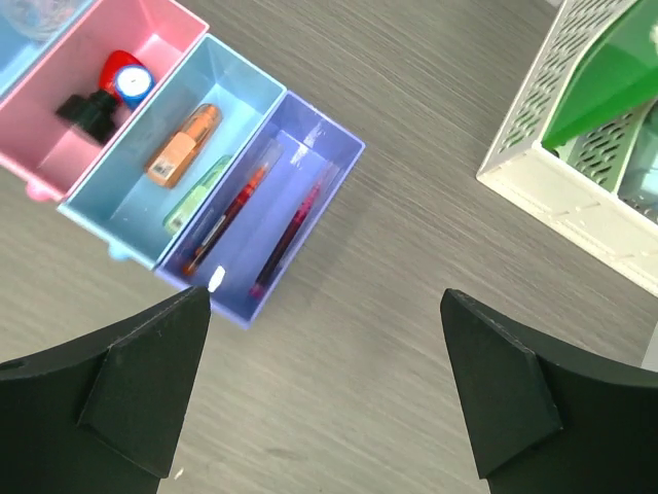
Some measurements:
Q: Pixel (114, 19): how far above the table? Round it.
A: About 5 centimeters.
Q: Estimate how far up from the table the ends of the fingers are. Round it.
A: About 21 centimeters.
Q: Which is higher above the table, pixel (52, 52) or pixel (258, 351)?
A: Pixel (52, 52).
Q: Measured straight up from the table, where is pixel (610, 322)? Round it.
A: About 0 centimeters.
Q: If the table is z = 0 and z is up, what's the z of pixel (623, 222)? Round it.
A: About 7 centimeters.
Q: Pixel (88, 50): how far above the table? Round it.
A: About 5 centimeters.
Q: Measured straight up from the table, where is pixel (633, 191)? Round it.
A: About 8 centimeters.
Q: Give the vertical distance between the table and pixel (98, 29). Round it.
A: About 6 centimeters.
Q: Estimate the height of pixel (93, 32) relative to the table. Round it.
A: About 6 centimeters.
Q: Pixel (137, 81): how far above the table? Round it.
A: About 7 centimeters.
